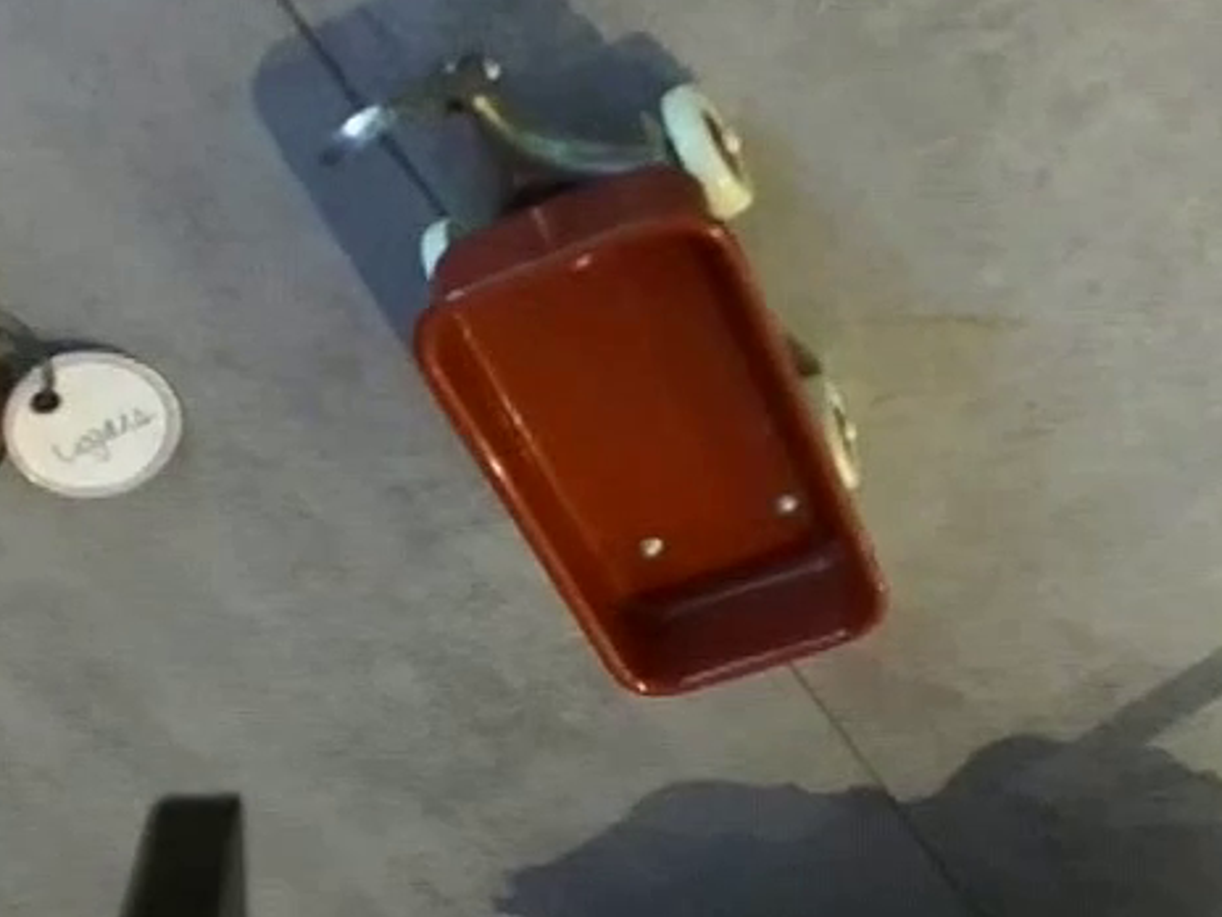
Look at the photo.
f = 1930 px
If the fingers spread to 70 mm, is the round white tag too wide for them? Nope.
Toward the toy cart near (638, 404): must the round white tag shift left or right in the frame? Right.
